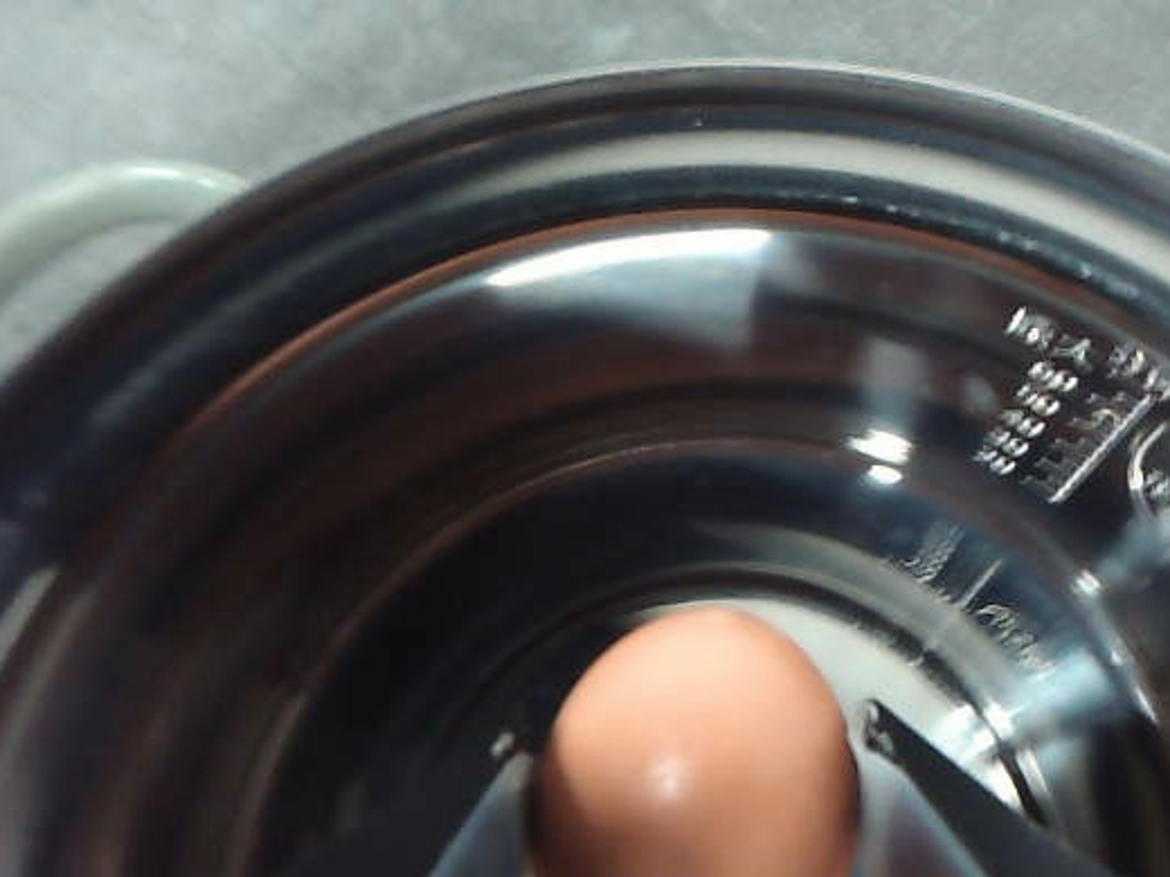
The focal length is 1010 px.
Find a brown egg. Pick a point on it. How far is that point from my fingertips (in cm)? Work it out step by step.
Where the fingertips would meet: at (694, 732), depth ≈ 13.4 cm
Brown egg: at (694, 788), depth ≈ 10.8 cm
Ahead = object depth - fingertip depth = 10.8 - 13.4 = -2.6 cm
Right of the fingertips ≈ 0.0 cm
Down from the fingertips ≈ 0.1 cm
Total distance = sqrt(ahead^2 + right^2 + down^2) = sqrt((-2.6)^2 + 0.0^2 + 0.1^2) = 2.6 cm
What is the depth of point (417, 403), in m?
0.176
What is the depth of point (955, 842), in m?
0.095
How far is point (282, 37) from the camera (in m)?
0.328
